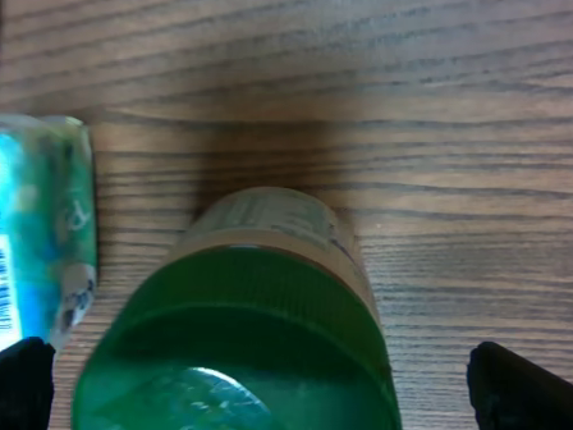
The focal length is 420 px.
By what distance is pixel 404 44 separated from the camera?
133mm

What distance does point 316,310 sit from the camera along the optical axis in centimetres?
7.5

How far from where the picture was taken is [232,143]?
0.478 feet

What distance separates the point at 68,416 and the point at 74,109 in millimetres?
140

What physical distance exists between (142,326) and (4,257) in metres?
0.061

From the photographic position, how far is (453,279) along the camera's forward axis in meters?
0.156

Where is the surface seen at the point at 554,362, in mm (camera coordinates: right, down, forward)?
(104, 57, 165)

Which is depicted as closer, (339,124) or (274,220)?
(274,220)

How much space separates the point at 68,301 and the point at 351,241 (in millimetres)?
96

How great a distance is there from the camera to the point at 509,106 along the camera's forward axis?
0.450 feet

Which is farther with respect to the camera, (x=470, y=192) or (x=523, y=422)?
(x=470, y=192)

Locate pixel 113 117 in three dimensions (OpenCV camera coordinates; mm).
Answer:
(-62, -35, 145)

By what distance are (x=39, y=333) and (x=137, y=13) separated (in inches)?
4.16

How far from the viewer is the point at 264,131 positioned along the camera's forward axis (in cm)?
14.4

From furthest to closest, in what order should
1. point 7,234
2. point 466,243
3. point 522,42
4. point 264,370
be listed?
point 466,243
point 522,42
point 7,234
point 264,370

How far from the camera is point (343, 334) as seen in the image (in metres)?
0.075

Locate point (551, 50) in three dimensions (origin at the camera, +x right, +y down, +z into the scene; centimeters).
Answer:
(8.3, -5.2, 13.1)

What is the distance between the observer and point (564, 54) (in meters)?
0.132

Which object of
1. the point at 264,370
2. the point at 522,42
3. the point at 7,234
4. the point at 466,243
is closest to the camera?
the point at 264,370

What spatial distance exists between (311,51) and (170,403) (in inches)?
4.33

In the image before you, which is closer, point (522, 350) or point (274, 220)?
point (274, 220)

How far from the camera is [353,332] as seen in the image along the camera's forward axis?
3.08 inches

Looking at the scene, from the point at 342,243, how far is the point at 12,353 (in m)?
0.081
